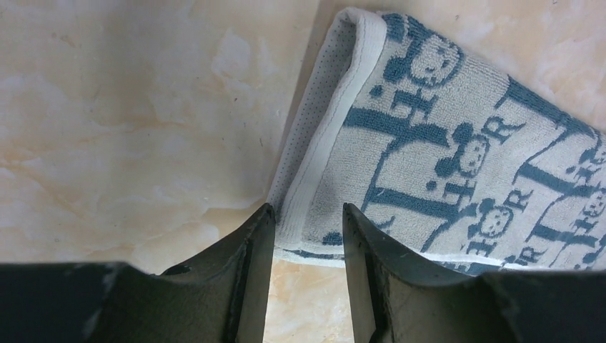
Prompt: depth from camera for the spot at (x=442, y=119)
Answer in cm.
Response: Estimated at 16.0cm.

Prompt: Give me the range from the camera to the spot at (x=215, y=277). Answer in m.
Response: It's 0.064m away.

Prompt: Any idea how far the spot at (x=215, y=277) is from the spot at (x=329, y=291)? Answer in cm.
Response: approx 14.5cm

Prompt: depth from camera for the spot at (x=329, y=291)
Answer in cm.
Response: About 19.5cm.

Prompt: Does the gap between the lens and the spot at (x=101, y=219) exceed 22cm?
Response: no

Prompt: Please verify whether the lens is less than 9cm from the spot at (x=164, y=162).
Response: no

